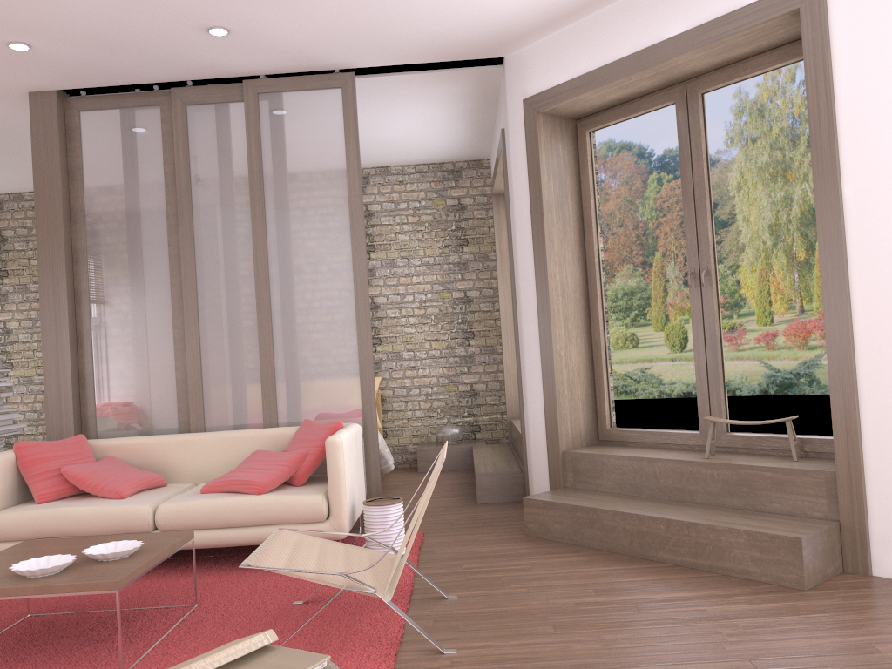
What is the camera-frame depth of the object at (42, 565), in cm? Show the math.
Opposite edges: (9, 569), (76, 557)
Actual size parallel to the image plane: about 27.8 cm
Size in pixels = sqrt((76 - 9)^2 + (569 - 557)^2) = 68 px
Focal length: about 770 px
Depth = focal length * actual size / size in pixels = 770 * 27.8 / 68 = 314.8 cm
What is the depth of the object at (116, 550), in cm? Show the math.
Opposite edges: (82, 552), (143, 543)
Actual size parallel to the image plane: about 26.8 cm
Size in pixels = sqrt((143 - 82)^2 + (552 - 543)^2) = 62 px
Depth = focal length * actual size / size in pixels = 770 * 26.8 / 62 = 332.8 cm
